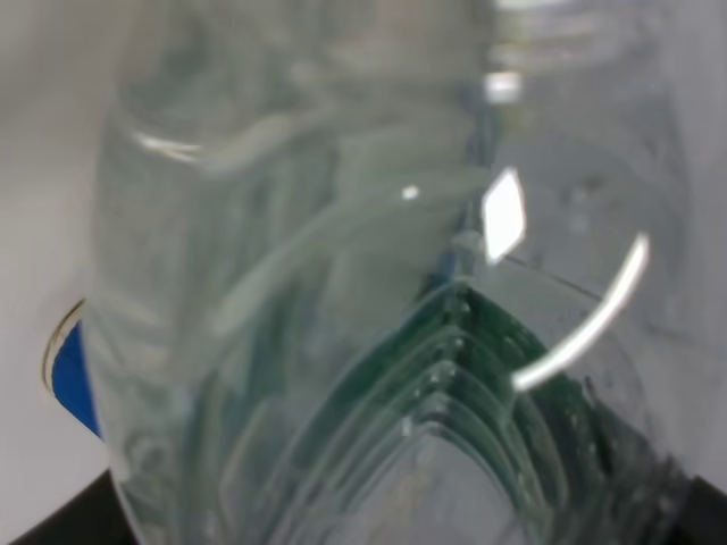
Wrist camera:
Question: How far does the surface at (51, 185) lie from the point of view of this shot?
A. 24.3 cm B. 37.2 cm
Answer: A

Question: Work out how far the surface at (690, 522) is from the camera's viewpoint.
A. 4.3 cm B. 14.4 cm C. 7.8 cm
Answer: C

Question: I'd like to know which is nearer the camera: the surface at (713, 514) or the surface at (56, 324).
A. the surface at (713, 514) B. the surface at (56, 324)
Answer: A

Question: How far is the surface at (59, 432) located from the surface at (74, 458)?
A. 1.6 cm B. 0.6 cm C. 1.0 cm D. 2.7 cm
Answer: D

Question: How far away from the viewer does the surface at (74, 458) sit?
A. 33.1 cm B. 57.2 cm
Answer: A

